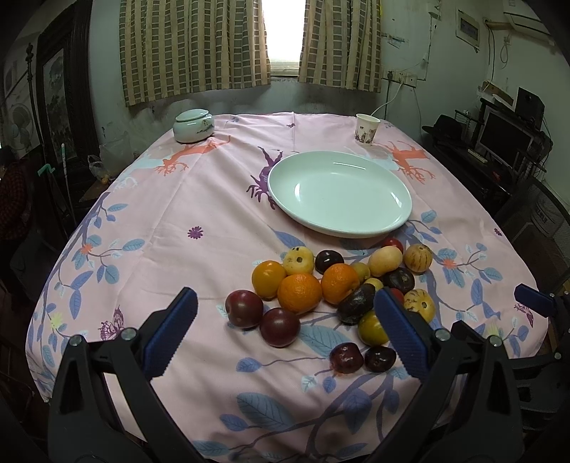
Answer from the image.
(1) Looking at this photo, is point (438, 88) or point (211, 328) farther from where the picture was taken? Answer in a sentence.
Solution: Point (438, 88) is further away.
(2) Looking at this photo, is point (131, 182) or point (439, 213) farther from where the picture was taken? Answer in a sentence.
Solution: Point (131, 182) is further away.
(3) Looking at this photo, is point (443, 224) or point (314, 367) farther from where the picture was taken? Answer in a sentence.
Solution: Point (443, 224) is further away.
(4) Tell me how far it is between point (211, 328) and point (314, 367). Round it. Tell me briefly.
Solution: Straight line: 4 inches.
(5) So how far away from us is point (294, 95) in this picture? Round it. Tell me briefly.
Solution: About 44 inches.
